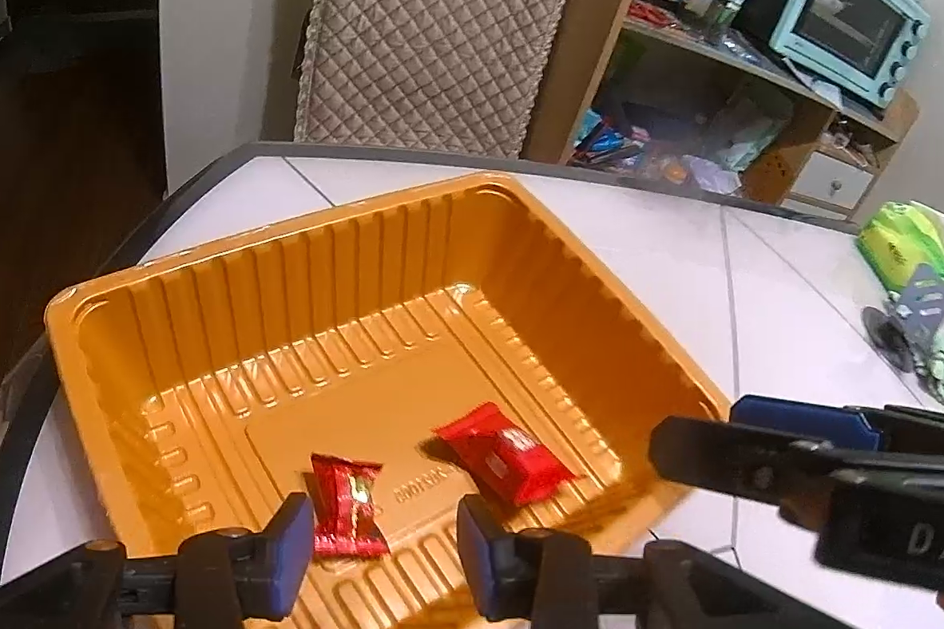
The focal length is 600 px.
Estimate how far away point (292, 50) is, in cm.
115.4
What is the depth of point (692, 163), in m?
1.126
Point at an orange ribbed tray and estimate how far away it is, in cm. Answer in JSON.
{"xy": [212, 304], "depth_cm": 28.3}
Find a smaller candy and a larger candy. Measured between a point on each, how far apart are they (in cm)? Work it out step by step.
Smaller candy: pixel (346, 505), depth ≈ 25.6 cm
Larger candy: pixel (504, 464), depth ≈ 27.3 cm
Gap across the image ≈ 7.4 cm
Depth gap = 27.3 - 25.6 = 1.7 cm
Straight-line distance = sqrt(gap across the image^2 + depth gap^2) = sqrt(7.4^2 + 1.7^2) = 7.6 cm
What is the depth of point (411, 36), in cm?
91.6
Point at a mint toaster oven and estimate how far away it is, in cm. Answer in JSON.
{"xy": [843, 21], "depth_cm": 83.4}
